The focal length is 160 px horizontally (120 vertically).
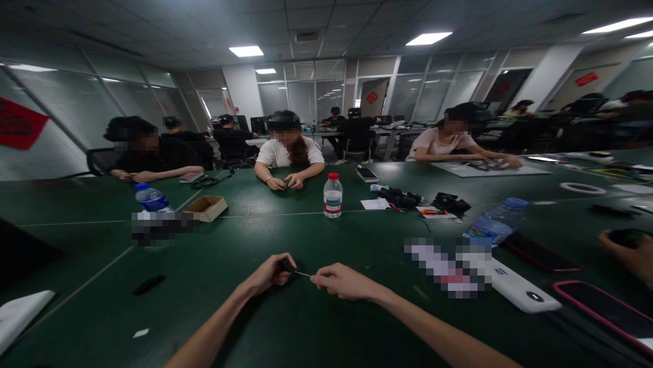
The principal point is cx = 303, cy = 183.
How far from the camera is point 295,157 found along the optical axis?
3.585 ft

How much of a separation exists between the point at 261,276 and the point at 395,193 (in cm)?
64.1

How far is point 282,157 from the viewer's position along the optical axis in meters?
1.156

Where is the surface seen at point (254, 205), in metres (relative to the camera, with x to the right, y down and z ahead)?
(-0.222, 0.132, 0.747)

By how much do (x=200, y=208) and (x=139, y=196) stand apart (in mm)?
238

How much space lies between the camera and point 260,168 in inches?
41.30

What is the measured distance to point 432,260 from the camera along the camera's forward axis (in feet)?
1.323

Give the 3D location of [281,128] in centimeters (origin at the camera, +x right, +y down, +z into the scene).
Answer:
(-12.4, -41.6, 93.5)

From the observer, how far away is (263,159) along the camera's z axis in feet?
3.656

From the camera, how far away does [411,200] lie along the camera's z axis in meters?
0.639

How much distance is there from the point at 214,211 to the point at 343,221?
1.659ft

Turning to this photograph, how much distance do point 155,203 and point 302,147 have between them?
814 mm

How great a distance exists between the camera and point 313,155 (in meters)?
1.081

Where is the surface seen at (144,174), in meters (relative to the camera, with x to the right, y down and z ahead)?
(-1.094, -0.080, 1.127)

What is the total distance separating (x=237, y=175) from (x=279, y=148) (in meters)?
0.367

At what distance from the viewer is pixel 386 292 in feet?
0.920

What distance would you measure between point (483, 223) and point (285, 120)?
38.59 inches

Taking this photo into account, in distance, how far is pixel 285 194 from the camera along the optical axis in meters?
0.824
